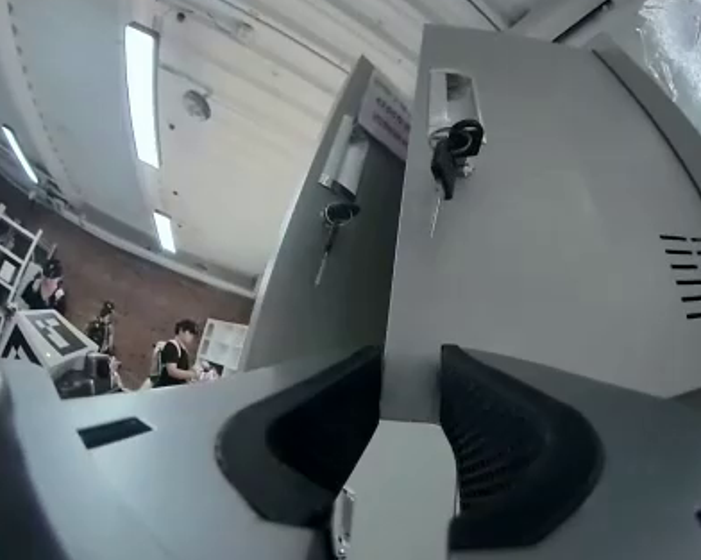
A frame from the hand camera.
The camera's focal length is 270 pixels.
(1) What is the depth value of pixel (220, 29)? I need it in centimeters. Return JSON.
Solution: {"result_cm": 110.6}
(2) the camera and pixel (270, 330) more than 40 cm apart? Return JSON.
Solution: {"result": false}
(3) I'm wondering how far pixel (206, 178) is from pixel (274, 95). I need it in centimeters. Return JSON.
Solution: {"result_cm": 136.7}
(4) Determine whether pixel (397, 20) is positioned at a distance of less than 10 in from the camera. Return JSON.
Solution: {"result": false}
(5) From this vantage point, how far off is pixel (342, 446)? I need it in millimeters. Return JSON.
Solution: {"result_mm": 93}
